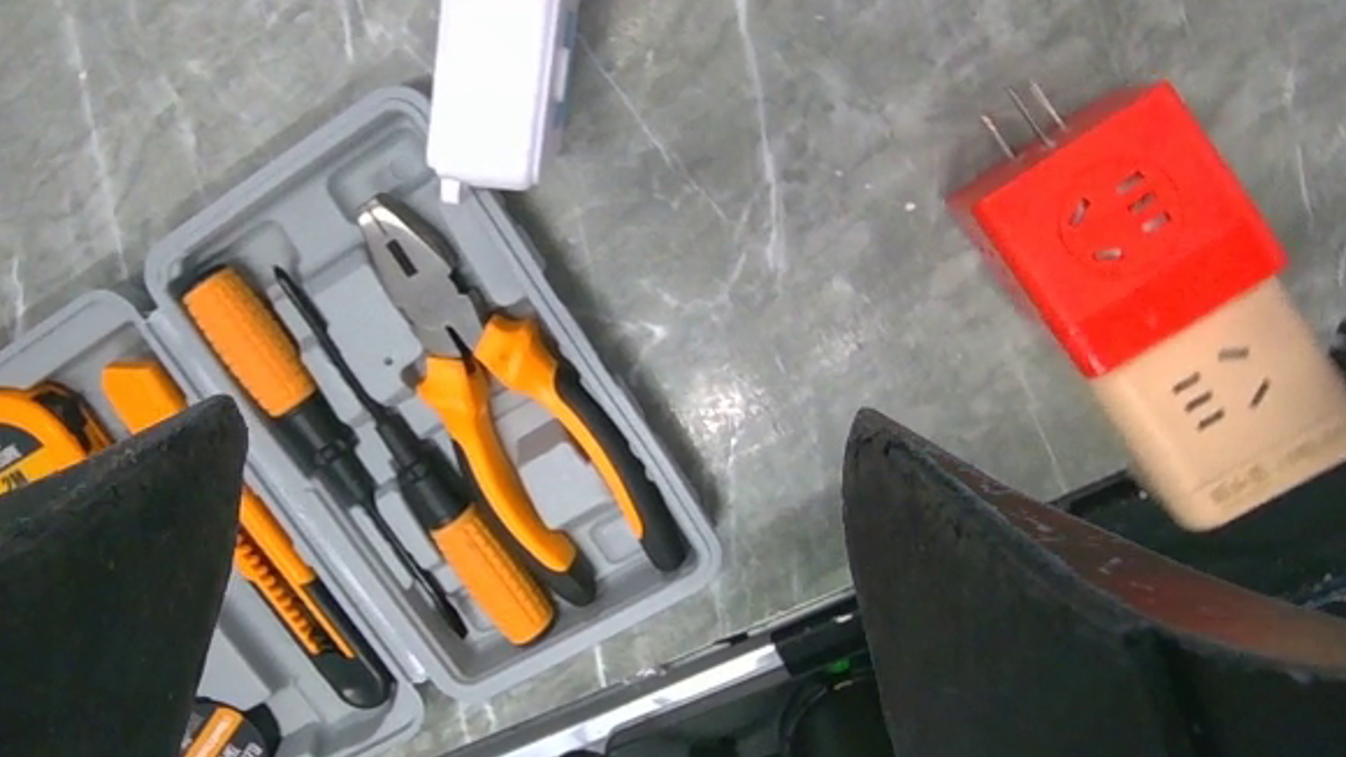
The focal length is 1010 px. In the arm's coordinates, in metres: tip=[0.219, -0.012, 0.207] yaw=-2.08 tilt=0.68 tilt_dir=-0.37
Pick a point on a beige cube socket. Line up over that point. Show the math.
Beige cube socket: pixel (1233, 407)
Spot straight below the gripper: (633, 232)
Error right in the picture ~ 0.171 m
Error up in the picture ~ -0.036 m
Picture right, in the arm's axes = (cos(yaw), sin(yaw)) = (cos(-2.08), sin(-2.08)) = (-0.487, -0.873)
Picture up, in the arm's axes = (-sin(yaw), cos(yaw)) = (0.873, -0.487)
Move = error right * picture right + error up * picture up = 0.171 * (-0.487, -0.873) + (-0.036) * (0.873, -0.487) = (-0.115, -0.132) m
Goal = tip + move = (0.219, -0.012) + (-0.115, -0.132) = (0.104, -0.144) m
Distance to move = sqrt((-0.115)**2 + (-0.132)**2) = 0.175 m
Lined up to begin with (within 0.02 m)? 0.175 >= 0.02, so no
